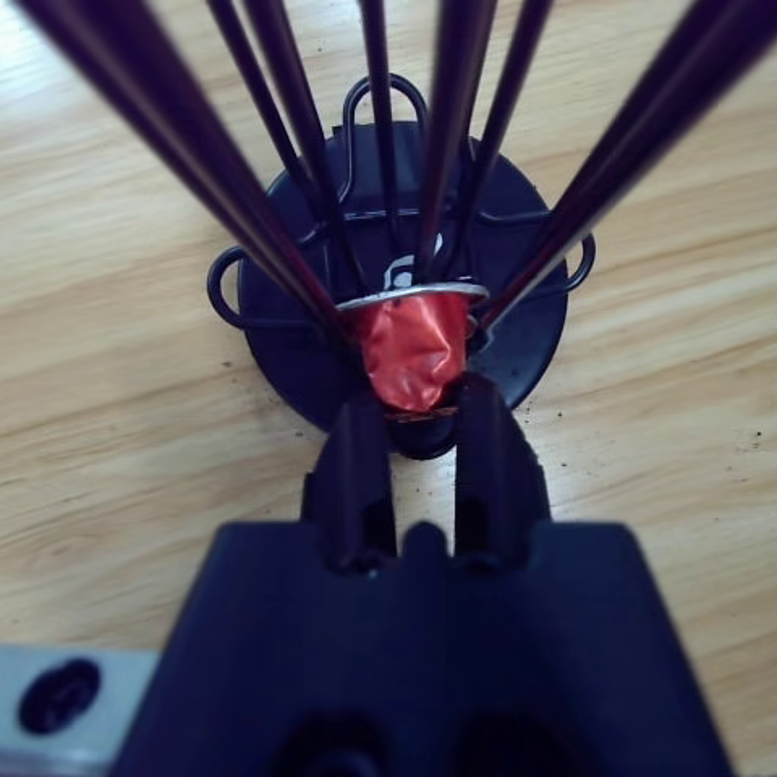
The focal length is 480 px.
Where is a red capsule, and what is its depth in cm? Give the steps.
Position in the image: (411, 347)
Endpoints: (409, 288), (441, 400)
Span in the image = √((441 − 409)² + (400 − 288)²) = 116 px
True span ≈ 2.8 cm
Depth = focal length × true span ÷ span in the image = 480 × 2.8 ÷ 116 = 11.6 cm
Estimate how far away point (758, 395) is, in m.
0.17
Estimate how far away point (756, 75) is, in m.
0.17
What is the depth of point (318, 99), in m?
0.17
